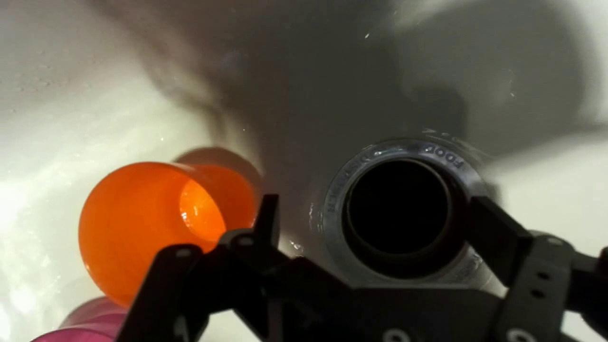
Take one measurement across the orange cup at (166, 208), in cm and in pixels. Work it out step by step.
Physical size: about 10.1 cm
Edge pixels: (84, 263), (228, 168)
Apparent size = sqrt((228 - 84)^2 + (263 - 168)^2) = 173 px
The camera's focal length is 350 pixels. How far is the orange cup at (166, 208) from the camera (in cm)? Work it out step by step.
Distance = focal length * physical size / apparent size = 350 * 10.1 / 173 = 20.4 cm
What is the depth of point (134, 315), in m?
0.083
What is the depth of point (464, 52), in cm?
22.3
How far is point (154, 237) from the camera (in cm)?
21.1
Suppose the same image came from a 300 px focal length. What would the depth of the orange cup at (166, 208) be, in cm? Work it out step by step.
Distance = focal length * physical size / apparent size = 300 * 10.1 / 173 = 17.5 cm
